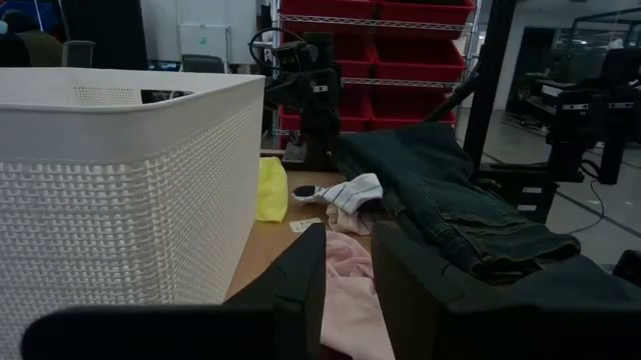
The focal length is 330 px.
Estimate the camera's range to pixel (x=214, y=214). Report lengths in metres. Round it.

0.28 m

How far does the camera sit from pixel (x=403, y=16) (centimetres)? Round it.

103 cm

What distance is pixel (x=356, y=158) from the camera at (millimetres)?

617 mm

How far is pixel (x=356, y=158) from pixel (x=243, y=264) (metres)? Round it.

0.30 m

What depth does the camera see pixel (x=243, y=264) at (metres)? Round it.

0.42 m

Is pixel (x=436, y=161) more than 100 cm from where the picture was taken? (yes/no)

No

